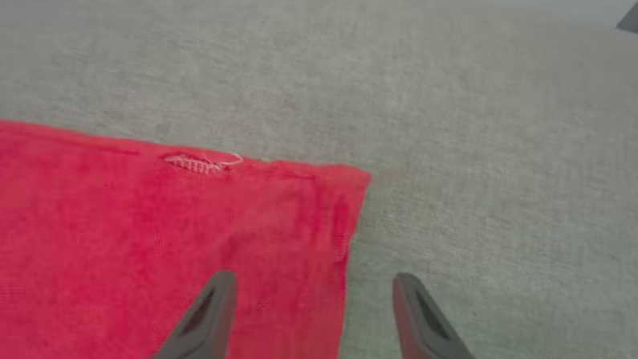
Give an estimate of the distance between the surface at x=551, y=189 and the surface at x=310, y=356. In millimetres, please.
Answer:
About 122 mm
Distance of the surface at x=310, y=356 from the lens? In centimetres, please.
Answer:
About 13.0 cm
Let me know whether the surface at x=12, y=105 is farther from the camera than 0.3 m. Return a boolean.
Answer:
False
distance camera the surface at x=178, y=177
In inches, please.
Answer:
About 6.3 in
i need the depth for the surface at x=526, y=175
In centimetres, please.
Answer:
About 17.1 cm
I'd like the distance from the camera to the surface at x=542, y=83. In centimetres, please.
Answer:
About 19.9 cm
